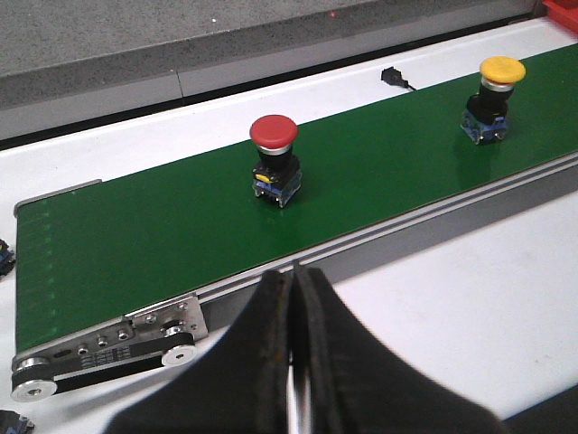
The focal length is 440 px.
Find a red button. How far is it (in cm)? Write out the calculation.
Location: (272, 131)
Edges: (250, 132), (297, 132)
Span in the image = 297 - 250 = 47 px
Real span ≈ 3.5 cm
Depth = focal length × real span / span in the image = 440 × 3.5 / 47 = 32.8 cm
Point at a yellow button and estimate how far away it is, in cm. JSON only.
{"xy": [502, 70], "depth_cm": 37.4}
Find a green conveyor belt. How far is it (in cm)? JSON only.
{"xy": [117, 246], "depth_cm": 36.9}
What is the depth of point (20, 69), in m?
0.508
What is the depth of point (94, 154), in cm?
54.9
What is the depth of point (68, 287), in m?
0.344
